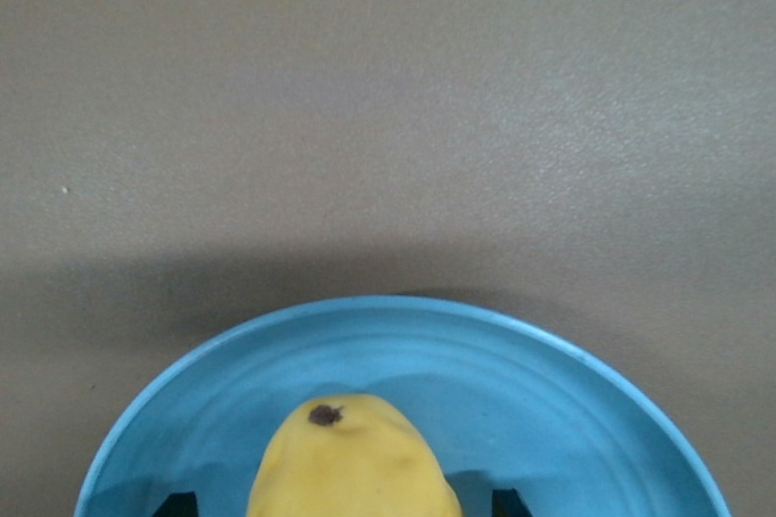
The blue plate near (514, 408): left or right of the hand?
Easy: right.

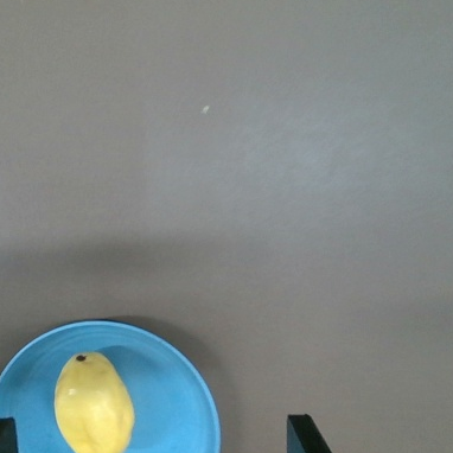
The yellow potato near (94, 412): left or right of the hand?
Easy: left.

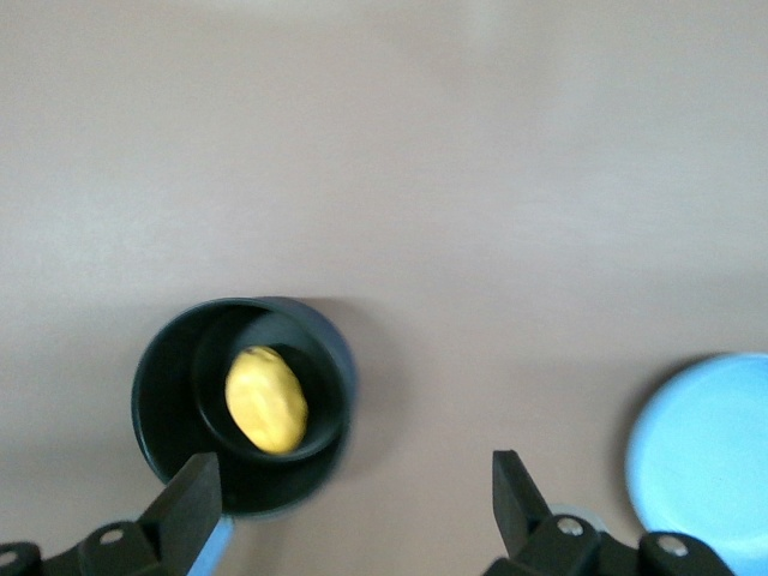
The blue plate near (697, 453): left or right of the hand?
Easy: right.

